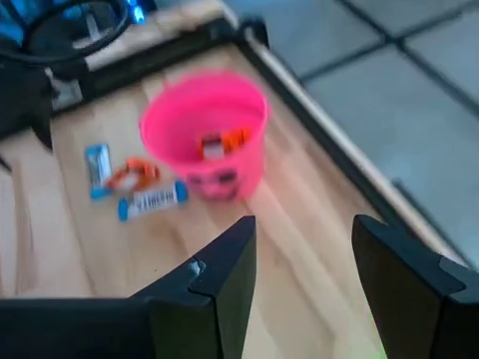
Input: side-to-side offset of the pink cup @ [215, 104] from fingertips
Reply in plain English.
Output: 10.4 centimetres left, roughly.
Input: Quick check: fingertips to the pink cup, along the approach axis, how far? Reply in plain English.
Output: Still 35.3 centimetres.
